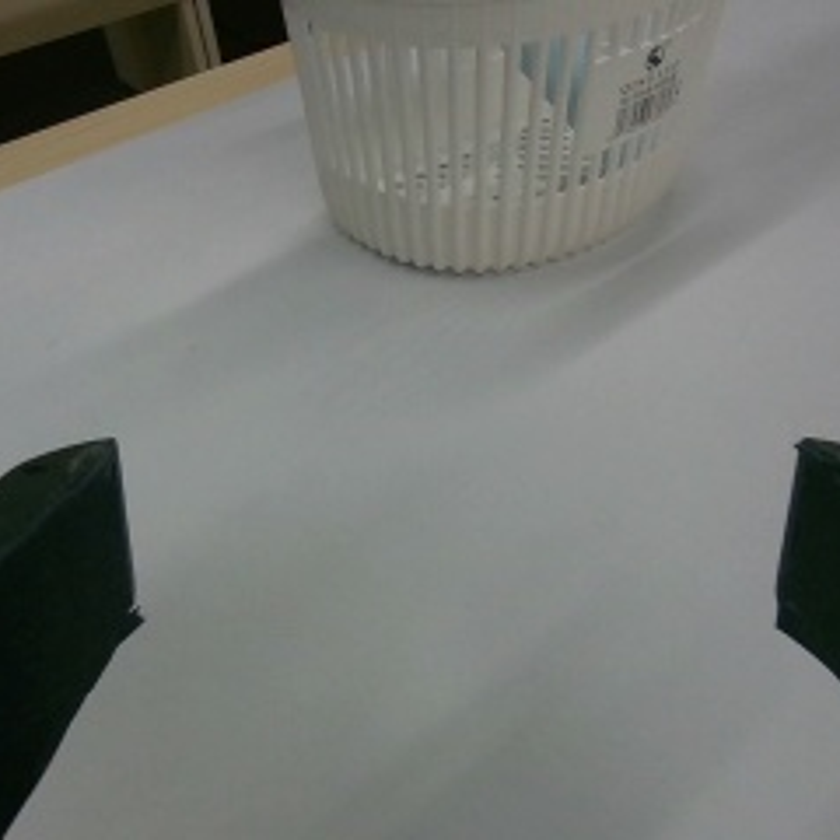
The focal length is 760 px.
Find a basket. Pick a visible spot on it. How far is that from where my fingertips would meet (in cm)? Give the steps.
Where the fingertips would meet: at (464, 463), depth ≈ 11.2 cm
Basket: at (502, 134), depth ≈ 24.4 cm
Ahead = object depth − fingertip depth = 24.4 − 11.2 = 13.2 cm
Right of the fingertips ≈ 2.5 cm
Down from the fingertips ≈ -9.8 cm
Total distance = √(ahead² + right² + down²) = √(13.2² + 2.5² + (-9.8)²) = 16.6 cm
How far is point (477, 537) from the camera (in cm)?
20.3
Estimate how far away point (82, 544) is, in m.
0.08
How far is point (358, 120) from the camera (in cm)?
25.6
